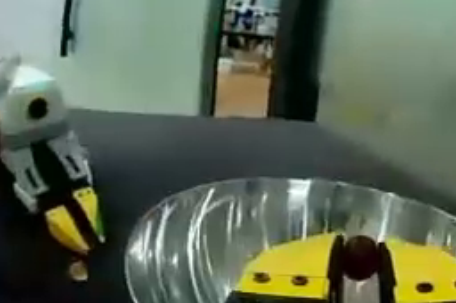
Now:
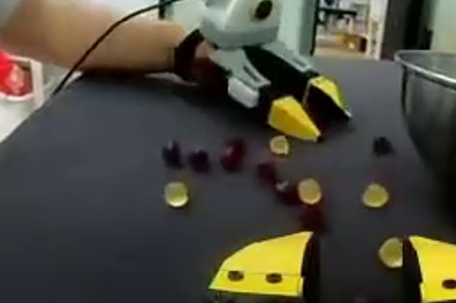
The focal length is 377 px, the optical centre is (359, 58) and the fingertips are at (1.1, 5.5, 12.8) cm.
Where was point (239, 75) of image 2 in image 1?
[20, 180]
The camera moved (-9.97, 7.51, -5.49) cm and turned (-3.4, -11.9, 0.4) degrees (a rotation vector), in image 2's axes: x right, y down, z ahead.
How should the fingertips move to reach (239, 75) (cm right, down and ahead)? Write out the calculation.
In image 1: (20, 180)
Lens distortion: too large to triangulate
Estimated depth ≈ 34.5 cm
Right of the camera ≈ -11.3 cm
Down from the camera ≈ 1.6 cm
Offset = (right, down, depth) - fingertips = (-11.3, 1.6, 34.5) - (1.1, 5.5, 12.8) = (-12.4, -3.9, 21.7) cm
Would closing now pinch that exact spot? no
